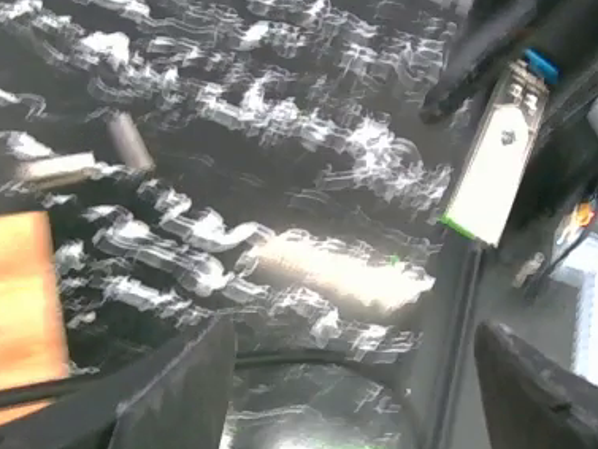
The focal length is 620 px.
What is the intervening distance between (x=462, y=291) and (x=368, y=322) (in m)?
0.098

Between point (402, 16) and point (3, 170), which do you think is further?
point (402, 16)

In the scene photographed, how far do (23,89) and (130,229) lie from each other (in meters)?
0.157

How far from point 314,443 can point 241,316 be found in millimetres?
116

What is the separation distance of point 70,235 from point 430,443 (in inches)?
13.11

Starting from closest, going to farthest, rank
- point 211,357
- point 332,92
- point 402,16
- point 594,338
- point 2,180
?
1. point 211,357
2. point 2,180
3. point 594,338
4. point 332,92
5. point 402,16

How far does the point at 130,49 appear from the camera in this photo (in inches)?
23.34

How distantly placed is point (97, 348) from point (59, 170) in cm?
15.0

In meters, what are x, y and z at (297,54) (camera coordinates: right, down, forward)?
(0.000, -0.169, 0.631)

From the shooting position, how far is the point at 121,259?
506 millimetres

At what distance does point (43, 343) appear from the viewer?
454mm

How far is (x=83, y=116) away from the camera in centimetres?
55.4

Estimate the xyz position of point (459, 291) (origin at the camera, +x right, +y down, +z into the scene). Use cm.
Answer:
(14.7, 6.1, 55.4)

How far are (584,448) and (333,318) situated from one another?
44.4cm

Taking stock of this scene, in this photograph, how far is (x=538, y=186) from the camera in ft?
1.895

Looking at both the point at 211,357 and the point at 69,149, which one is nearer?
the point at 211,357

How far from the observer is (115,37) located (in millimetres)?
596

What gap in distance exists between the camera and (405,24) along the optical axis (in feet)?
2.237

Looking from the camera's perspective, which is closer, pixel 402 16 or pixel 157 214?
pixel 157 214

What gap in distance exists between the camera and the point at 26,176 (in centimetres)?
51.9

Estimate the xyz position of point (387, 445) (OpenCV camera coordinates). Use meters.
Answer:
(0.071, 0.176, 0.482)

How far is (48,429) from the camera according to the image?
0.270ft

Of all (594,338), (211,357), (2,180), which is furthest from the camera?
(594,338)
